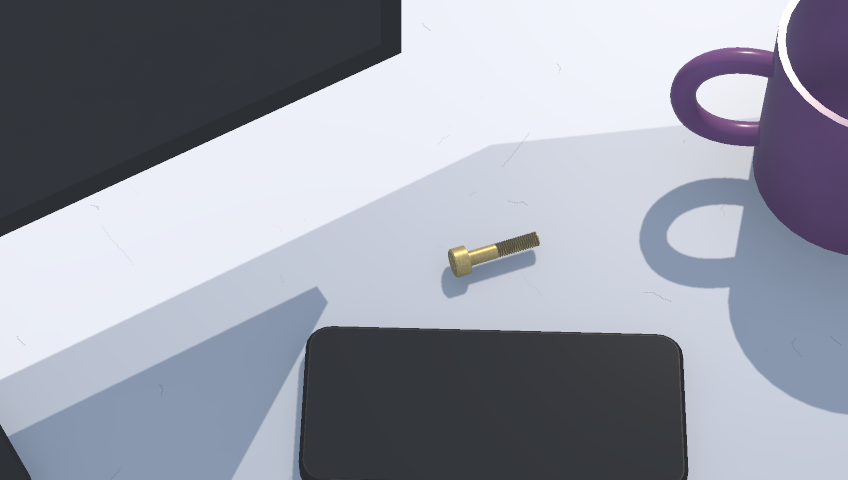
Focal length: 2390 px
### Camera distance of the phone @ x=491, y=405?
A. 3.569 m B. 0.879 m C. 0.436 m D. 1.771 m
B.

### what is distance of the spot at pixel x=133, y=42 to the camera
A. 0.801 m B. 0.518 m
A.

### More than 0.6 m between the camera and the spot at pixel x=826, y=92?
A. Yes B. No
A.

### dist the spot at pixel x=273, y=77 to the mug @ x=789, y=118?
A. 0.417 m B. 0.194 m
B.

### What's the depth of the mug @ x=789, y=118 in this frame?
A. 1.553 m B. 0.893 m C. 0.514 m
B.

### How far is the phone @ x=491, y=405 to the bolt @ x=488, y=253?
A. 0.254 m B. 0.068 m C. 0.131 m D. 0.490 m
B.

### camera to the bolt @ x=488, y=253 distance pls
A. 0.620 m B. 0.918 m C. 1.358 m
B.

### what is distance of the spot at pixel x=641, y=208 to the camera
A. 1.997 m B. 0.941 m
B.

